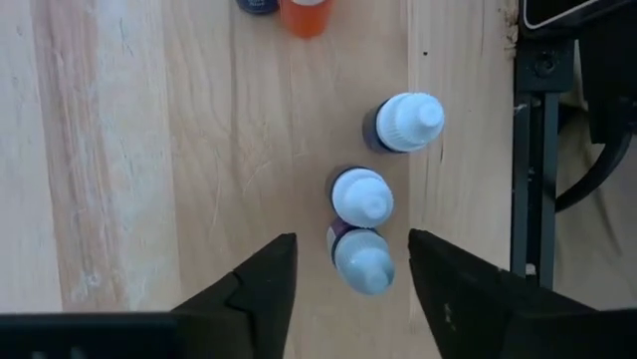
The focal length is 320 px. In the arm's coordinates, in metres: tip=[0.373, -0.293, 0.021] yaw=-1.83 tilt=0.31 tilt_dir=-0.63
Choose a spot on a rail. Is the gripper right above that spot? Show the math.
Rail: at (542, 170)
Where the gripper would land: (350, 239)
Error right in the picture: about 0.086 m
Error up in the picture: about 0.023 m
Picture right, in the arm's axes = (cos(yaw), sin(yaw)) = (cos(-1.83), sin(-1.83)) = (-0.256, -0.967)
Picture up, in the arm's axes = (-sin(yaw), cos(yaw)) = (0.967, -0.256)
Move = error right * picture right + error up * picture up = 0.086 * (-0.256, -0.967) + 0.023 * (0.967, -0.256) = (0.000, -0.089) m
New position = tip + move = (0.373, -0.293) + (0.000, -0.089) = (0.373, -0.382) m
Length of the move = sqrt(0.000^2 + (-0.089)^2) = 0.089 m
Lined up (within 0.02 m)? 0.089 >= 0.02, so no
